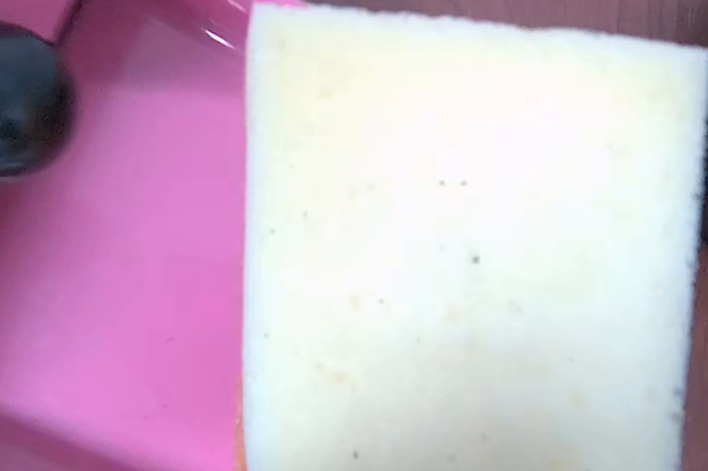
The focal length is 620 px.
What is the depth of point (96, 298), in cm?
19.5
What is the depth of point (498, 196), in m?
0.088
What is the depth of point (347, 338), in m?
0.087
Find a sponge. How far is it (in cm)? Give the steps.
Location: (479, 164)
Endpoints: (244, 386), (681, 413)
Size in the image = sqrt((681 - 244)^2 + (413 - 386)^2) = 438 px
Real size: about 6.4 cm
Depth = focal length * real size / size in the image = 620 * 6.4 / 438 = 9.1 cm
